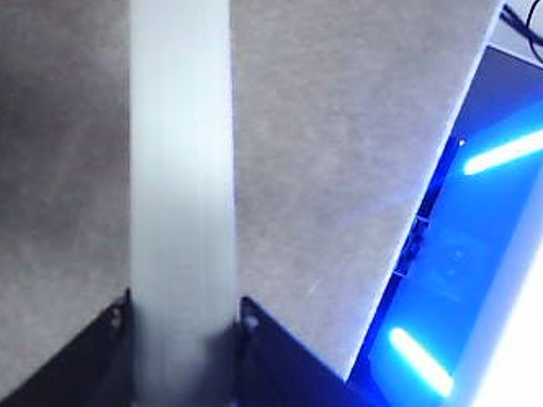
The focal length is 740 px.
Prompt: How far off is the handle @ (180, 107) from whoever took this picture (mm)? No need to be exact. Leave out the unit.
Response: 113

Prompt: Let me check the distance from the handle @ (180, 107) to the surface at (385, 59). (in mm) No need to be exact. Leave out the unit.
Response: 156

Prompt: How far do you reckon the surface at (113, 386) is from the surface at (154, 306) (mm)? No need to be exact. Leave out the unit.
Response: 14

Prompt: Camera distance of the surface at (149, 311) (mm)? No need to be exact. Leave out the unit.
Response: 115

Prompt: Give me the direct distance from the surface at (532, 380) to the surface at (149, 311). (in mm) No need to be exact. Leave out the unit.
Response: 187

Prompt: Which is nearer to us in this shot, the surface at (113, 386) or the surface at (385, 59)?
Response: surface at (113, 386)

Prompt: Guess how far the surface at (154, 306) is from the lens. (in mm) No need to be exact. Leave out the unit.
Response: 114

